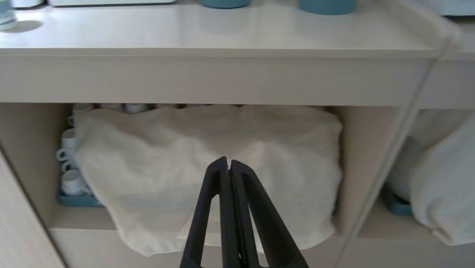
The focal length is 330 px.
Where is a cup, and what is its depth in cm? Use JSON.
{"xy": [73, 182], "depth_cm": 91.3}
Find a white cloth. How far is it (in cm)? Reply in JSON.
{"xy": [146, 152], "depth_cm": 85.4}
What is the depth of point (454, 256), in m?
0.882
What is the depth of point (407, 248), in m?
0.870
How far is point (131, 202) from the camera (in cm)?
89.0
